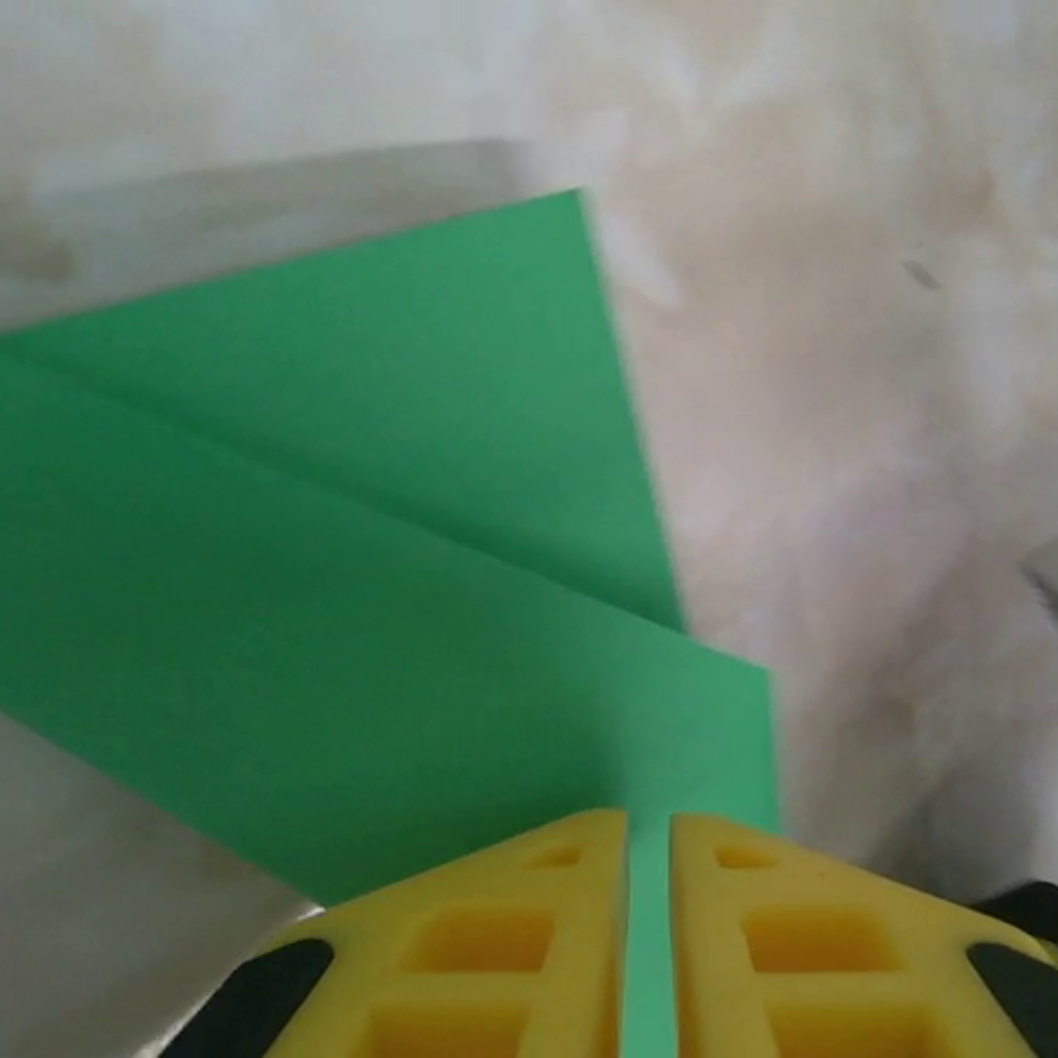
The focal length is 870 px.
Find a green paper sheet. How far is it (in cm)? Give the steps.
Pixel: (353, 695)
Endpoints: (244, 856), (393, 519)
Size in the image = √((393 - 244)² + (856 - 519)²) = 368 px
Actual size ≈ 3.7 cm
Depth = focal length · actual size / size in the image = 870 · 3.7 / 368 = 8.7 cm
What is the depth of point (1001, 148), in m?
0.17
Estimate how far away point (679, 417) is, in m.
0.12
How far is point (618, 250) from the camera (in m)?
0.11
